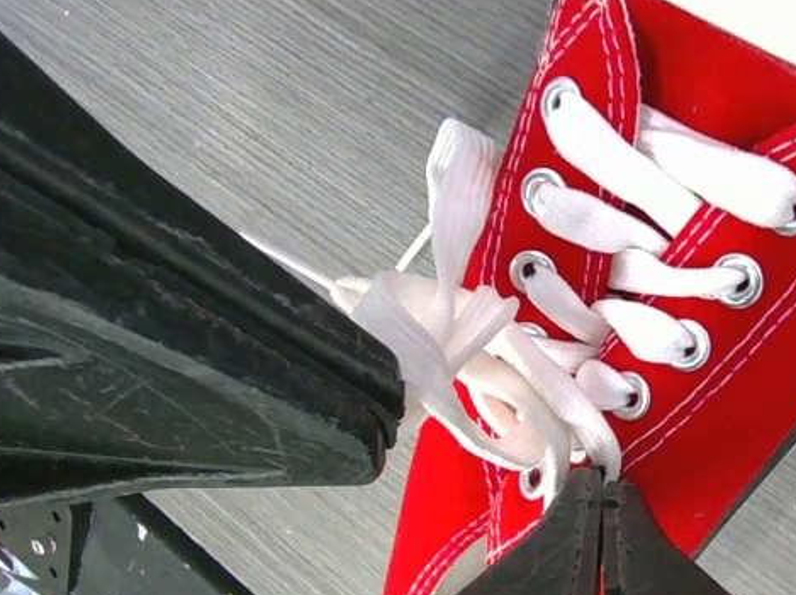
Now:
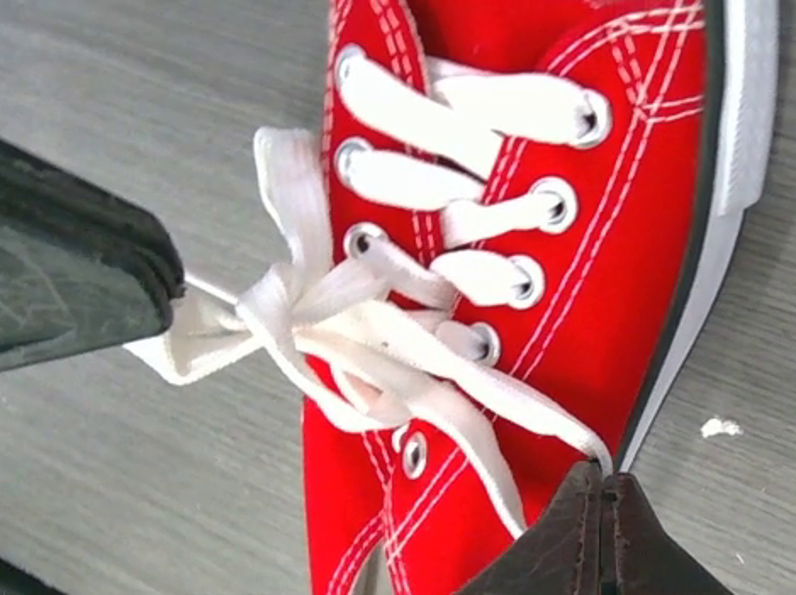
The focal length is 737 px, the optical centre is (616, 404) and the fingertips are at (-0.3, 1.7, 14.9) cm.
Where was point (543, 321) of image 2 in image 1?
[699, 387]
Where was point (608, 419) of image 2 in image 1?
[733, 483]
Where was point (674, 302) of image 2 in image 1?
out of view
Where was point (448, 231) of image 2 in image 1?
[618, 274]
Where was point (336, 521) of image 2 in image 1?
[432, 515]
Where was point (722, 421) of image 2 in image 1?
out of view
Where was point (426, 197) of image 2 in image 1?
[606, 240]
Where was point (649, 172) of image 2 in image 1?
out of view
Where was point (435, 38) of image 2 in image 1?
[652, 85]
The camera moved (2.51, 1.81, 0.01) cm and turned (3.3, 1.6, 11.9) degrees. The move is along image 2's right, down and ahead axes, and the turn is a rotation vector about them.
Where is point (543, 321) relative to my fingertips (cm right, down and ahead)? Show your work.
In image 1: (699, 387)
Lens distortion: small
With the camera's turn undone = (699, 387) rotated by (-3.3, -1.6, -11.9) degrees = (677, 415)
Disparity in x = 677 - 543 = 134 px
Pixels from centre = 677 - 616 = 61 px
Depth = (focal length * move right - pixels from centre * move ahead) / disparity = (737 * 2.51 - 61 * 0.01) / 134 = (1849.87 - 0.61) / 134 = 1849.26 / 134 = 13.8 cm
Right of the camera = (x - centre x) * depth / focal length = (543 - 616) * 13.8 / 737 = -1.4 cm
Down from the camera = (y - centre y) * depth / focal length = (321 - 404) * 13.8 / 737 = -1.6 cm
From the fingertips = (right, down, depth) - fingertips = (-1.4, -1.6, 13.8) - (-0.3, 1.7, 14.9) = (-1.1, -3.3, -1.1) cm
Between the fingers? no
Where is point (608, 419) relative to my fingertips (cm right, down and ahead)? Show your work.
In image 1: (733, 483)
Lens distortion: small
With the camera's turn undone = (733, 483) rotated by (-3.3, -1.6, -11.9) degrees = (731, 502)
Disparity in x = 731 - 608 = 123 px
Pixels from centre = 731 - 616 = 115 px
Depth = (focal length * move right - pixels from centre * move ahead) / disparity = (737 * 2.51 - 115 * 0.01) / 123 = (1849.87 - 1.15) / 123 = 1848.72 / 123 = 15.0 cm
Right of the camera = (x - centre x) * depth / focal length = (608 - 616) * 15.0 / 737 = -0.2 cm
Down from the camera = (y - centre y) * depth / focal length = (419 - 404) * 15.0 / 737 = 0.3 cm
From the fingertips = (right, down, depth) - fingertips = (-0.2, 0.3, 15.0) - (-0.3, 1.7, 14.9) = (0.1, -1.4, 0.1) cm
Between the fingers? maybe
